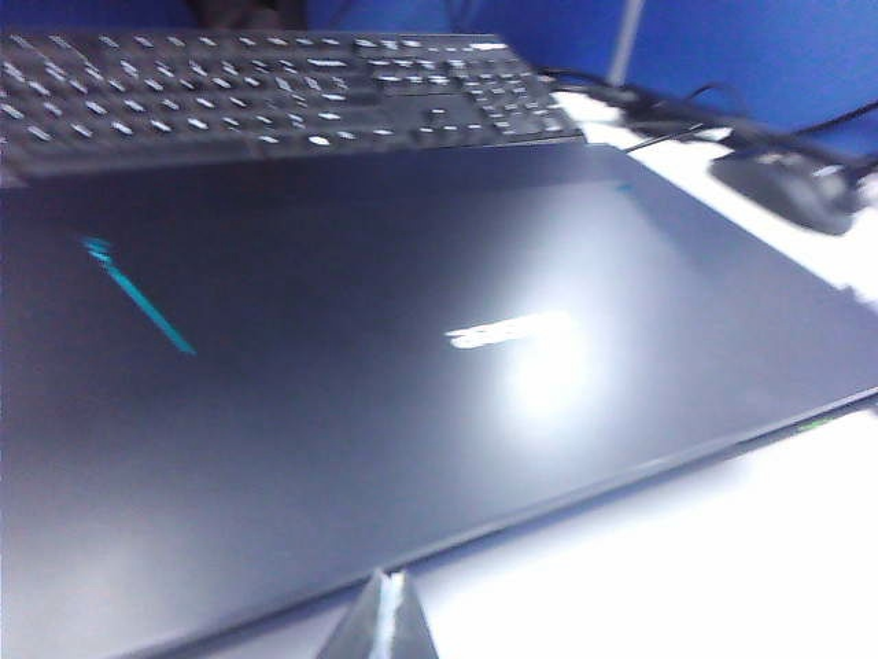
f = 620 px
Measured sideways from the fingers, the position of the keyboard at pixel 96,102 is 7.3 in left.
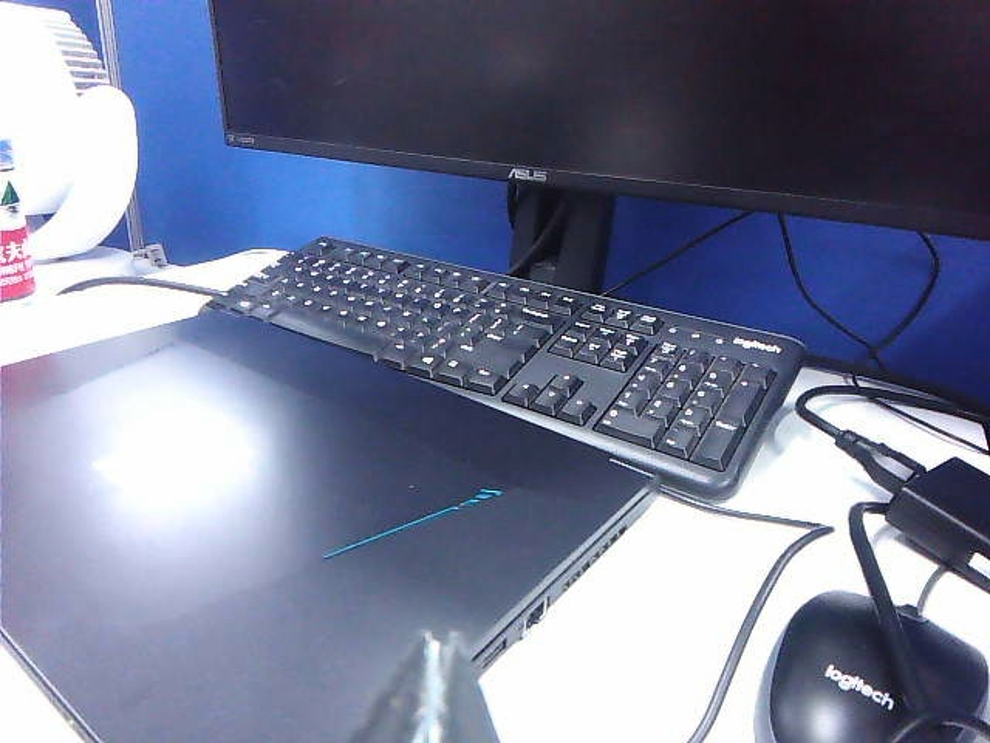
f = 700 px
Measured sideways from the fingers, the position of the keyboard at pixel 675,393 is 4.1 in right.
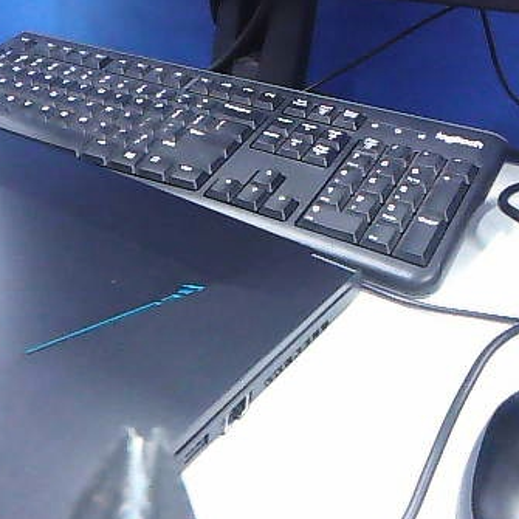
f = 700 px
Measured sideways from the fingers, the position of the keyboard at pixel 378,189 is 4.1 in right.
